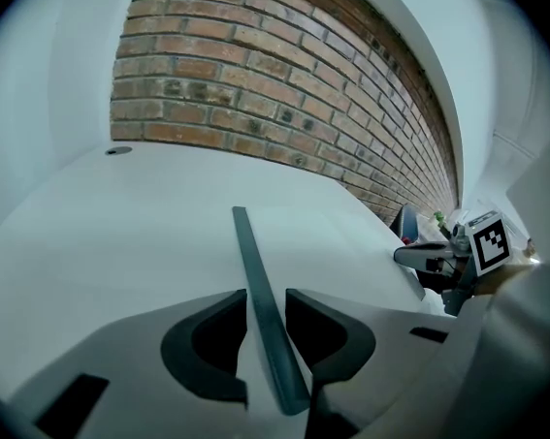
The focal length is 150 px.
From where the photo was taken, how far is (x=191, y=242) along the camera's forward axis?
127mm

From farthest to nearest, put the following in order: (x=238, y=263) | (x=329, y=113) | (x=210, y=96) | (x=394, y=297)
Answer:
(x=329, y=113) → (x=210, y=96) → (x=394, y=297) → (x=238, y=263)

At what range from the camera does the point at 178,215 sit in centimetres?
14.7

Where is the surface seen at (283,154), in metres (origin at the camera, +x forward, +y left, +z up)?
(0.471, -0.031, 0.219)

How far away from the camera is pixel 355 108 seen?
1.390ft

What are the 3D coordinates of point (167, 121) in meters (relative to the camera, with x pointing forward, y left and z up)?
(0.293, 0.287, 0.267)

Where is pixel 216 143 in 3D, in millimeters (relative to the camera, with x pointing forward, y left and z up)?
(382, 168, 223)

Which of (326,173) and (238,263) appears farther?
(326,173)

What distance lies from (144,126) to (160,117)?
0.055 m

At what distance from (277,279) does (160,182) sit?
8.46 inches

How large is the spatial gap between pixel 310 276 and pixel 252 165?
0.323 meters

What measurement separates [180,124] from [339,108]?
1.656 ft

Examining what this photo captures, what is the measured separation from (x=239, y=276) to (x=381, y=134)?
77.9 centimetres

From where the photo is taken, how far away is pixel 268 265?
139 mm

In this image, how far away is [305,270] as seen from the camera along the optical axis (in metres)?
0.149

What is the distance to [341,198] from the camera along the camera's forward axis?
1.383 feet

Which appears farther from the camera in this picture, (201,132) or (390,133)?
(390,133)

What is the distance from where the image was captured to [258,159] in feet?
1.480

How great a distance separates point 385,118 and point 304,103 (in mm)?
410

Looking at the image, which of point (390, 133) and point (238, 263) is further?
point (390, 133)

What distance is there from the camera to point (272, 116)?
0.381m

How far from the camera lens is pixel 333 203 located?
1.141 ft

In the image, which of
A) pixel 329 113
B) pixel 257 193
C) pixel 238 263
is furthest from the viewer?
pixel 329 113
